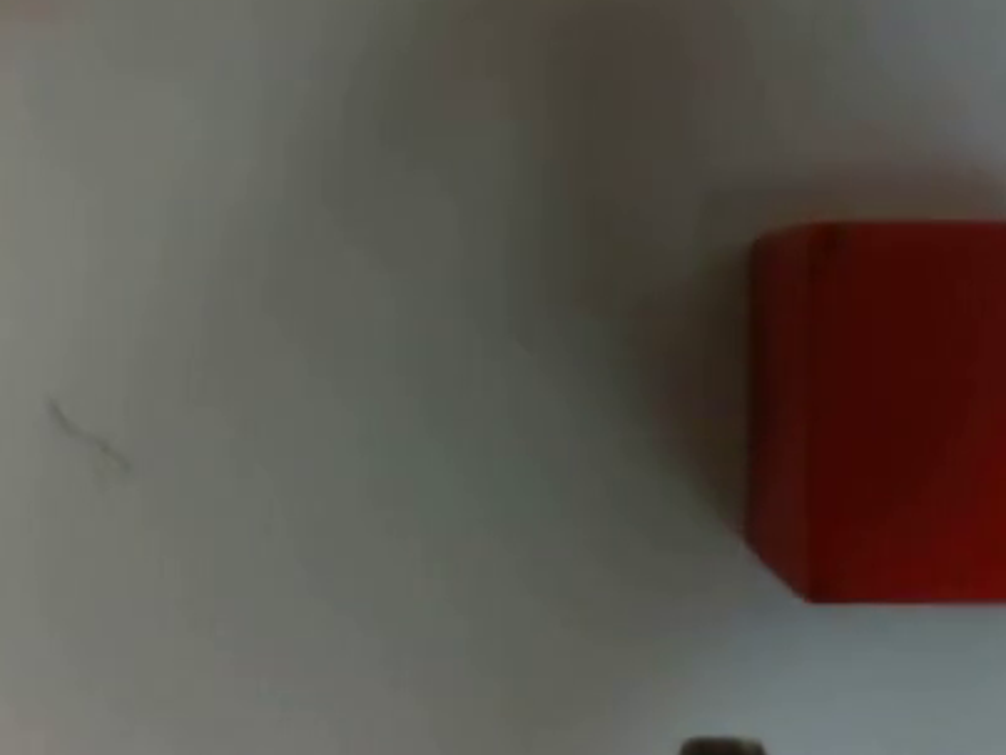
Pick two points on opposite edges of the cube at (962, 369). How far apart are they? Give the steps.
Real span ≈ 4.7 cm
Edge pixels: (962, 223), (962, 601)
Span in the image = 601 - 223 = 378 px
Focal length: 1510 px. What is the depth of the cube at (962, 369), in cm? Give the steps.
Depth = focal length · real span / span in the image = 1510 · 4.7 / 378 = 18.8 cm
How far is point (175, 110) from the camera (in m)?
0.228
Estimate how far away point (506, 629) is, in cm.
23.6
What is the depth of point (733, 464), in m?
0.237
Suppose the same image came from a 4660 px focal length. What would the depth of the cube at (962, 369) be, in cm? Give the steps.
Depth = focal length · real span / span in the image = 4660 · 4.7 / 378 = 57.9 cm
